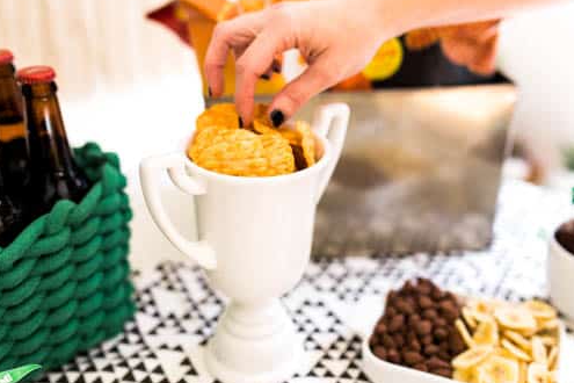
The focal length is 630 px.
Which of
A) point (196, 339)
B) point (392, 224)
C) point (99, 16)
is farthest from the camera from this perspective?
point (99, 16)

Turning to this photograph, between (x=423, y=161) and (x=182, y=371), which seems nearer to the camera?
(x=182, y=371)

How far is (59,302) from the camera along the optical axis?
0.64 meters

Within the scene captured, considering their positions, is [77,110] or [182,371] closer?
[182,371]

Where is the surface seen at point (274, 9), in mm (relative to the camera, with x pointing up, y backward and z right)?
(183, -642, -13)

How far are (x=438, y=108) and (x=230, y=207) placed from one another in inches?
15.1

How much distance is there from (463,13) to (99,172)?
0.43 meters

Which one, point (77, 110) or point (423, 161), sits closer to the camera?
point (423, 161)

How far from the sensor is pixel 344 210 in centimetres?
88

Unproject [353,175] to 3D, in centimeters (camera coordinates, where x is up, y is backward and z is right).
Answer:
(2, -86, 9)

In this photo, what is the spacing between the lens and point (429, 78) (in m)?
0.86

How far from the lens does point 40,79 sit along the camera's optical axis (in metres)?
0.61

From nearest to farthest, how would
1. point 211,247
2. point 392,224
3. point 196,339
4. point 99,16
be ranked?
point 211,247 → point 196,339 → point 392,224 → point 99,16

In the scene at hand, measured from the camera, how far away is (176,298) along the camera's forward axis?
82 centimetres

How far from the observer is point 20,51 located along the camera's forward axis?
976 millimetres

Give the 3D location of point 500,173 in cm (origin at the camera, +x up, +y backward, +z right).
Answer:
(3, -88, 30)

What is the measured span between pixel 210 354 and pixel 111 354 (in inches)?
4.4

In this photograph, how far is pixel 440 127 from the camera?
2.78ft

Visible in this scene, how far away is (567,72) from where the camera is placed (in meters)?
1.38

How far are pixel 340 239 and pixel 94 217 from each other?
367mm

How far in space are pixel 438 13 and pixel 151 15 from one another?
54 centimetres

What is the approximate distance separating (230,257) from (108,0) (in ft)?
2.11

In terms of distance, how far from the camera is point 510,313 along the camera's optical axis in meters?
0.70
